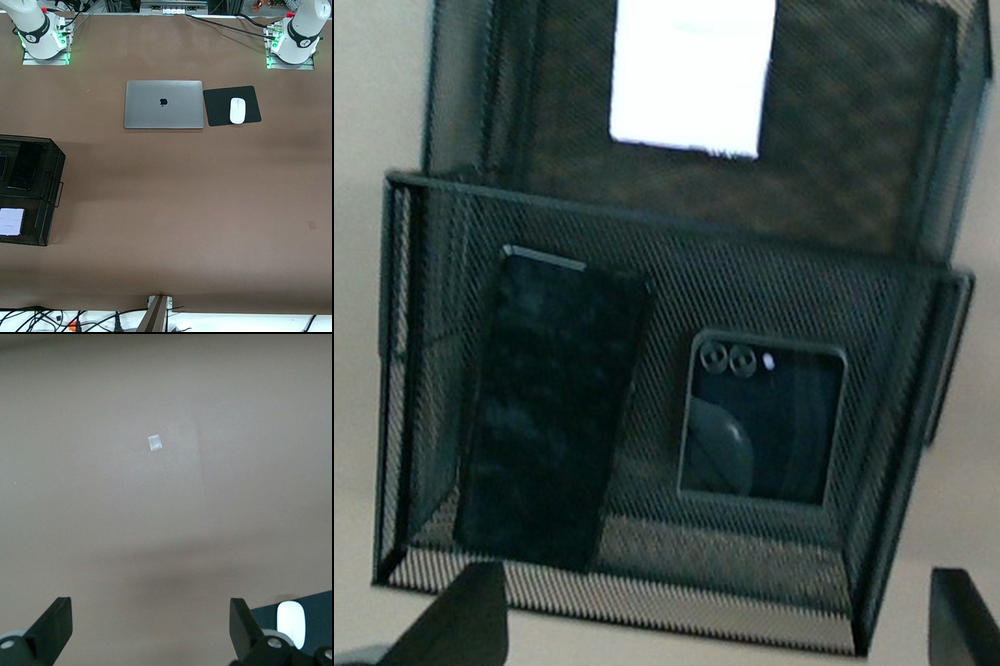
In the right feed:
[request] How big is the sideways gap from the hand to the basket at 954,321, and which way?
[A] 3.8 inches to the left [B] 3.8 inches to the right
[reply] [B] 3.8 inches to the right
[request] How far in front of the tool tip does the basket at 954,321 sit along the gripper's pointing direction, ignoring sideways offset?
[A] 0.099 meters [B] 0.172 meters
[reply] [B] 0.172 meters
